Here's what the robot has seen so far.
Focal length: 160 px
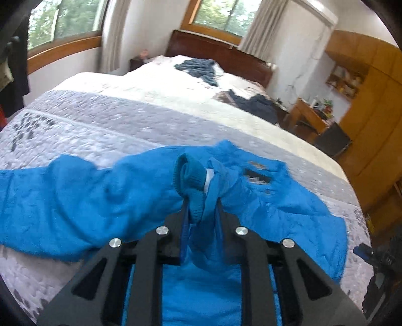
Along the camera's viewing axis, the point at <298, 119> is 224 cm out.
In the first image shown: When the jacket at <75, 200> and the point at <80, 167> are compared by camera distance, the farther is the point at <80, 167>.
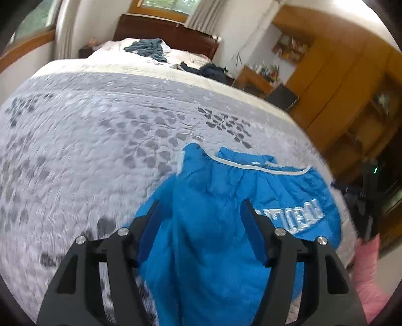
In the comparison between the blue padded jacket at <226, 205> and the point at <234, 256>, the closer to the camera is the point at <234, 256>.
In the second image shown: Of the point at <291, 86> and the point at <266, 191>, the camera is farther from the point at <291, 86>.
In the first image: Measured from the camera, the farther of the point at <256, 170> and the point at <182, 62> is the point at <182, 62>.
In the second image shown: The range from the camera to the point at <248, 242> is 17 cm.
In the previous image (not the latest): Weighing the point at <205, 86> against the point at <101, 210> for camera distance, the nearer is the point at <101, 210>.
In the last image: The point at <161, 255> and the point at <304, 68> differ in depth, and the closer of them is the point at <161, 255>.
